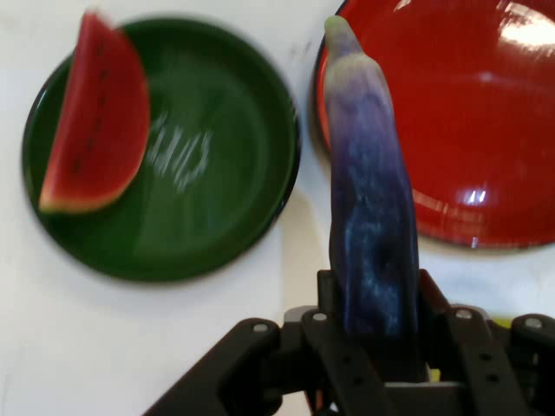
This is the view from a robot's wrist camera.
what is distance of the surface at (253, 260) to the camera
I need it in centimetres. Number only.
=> 40.6
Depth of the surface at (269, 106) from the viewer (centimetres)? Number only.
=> 41.3
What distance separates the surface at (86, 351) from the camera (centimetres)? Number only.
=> 40.3
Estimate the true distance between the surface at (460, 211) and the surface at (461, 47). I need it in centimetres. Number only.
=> 13.3
